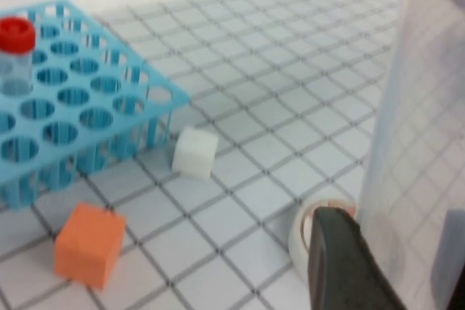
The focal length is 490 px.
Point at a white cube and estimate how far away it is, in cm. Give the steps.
Position in the image: (194, 152)
Edges: (190, 177), (199, 129)
Size in the image = √((199 − 190)² + (177 − 129)²) = 49 px
Actual size ≈ 4.5 cm
Depth = focal length × actual size ÷ size in the image = 490 × 4.5 ÷ 49 = 45.0 cm
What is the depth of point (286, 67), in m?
0.62
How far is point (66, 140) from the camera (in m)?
0.39
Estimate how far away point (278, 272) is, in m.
0.38
